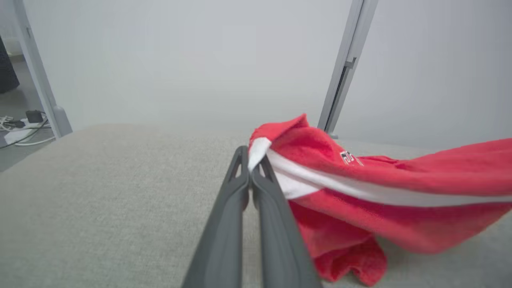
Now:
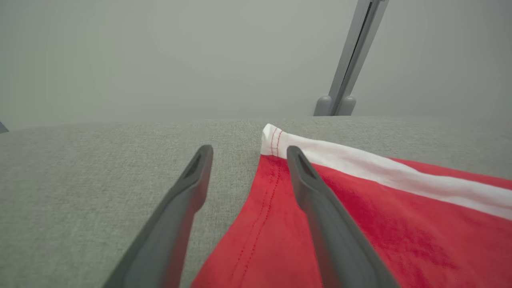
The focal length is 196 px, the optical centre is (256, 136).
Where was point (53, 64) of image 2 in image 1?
[124, 89]
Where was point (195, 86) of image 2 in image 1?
[218, 113]
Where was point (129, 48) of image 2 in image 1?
[179, 84]
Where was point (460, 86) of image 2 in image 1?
[420, 128]
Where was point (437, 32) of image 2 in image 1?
[394, 88]
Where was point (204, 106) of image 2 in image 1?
[223, 128]
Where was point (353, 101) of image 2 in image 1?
[336, 136]
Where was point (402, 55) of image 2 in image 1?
[369, 103]
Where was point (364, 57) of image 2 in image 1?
[340, 103]
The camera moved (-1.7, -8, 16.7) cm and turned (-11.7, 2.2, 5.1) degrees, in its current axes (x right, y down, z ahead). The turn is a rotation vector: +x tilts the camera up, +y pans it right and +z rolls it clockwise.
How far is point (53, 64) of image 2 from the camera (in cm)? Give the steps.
Same point in image 1: (124, 89)
Lens distortion: too large to triangulate
Depth ≈ 43.9 cm
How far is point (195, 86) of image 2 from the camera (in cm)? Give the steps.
Same point in image 1: (218, 113)
Lens distortion: small
Without the rotation = (218, 113) rotated by (11.7, -2.2, -5.1) degrees = (204, 75)
Parallax in y = 75 - 86 = -11 px
Pixels from centre = 75 - 136 = -61 px
Depth = (focal length × move down - pixels from centre × move ahead) / parallax = (196 × (-8) - (-61) × 16.7) / (-11) = (-1568 - (-1018.7)) / (-11) = -549.3 / (-11) = 49.9 cm
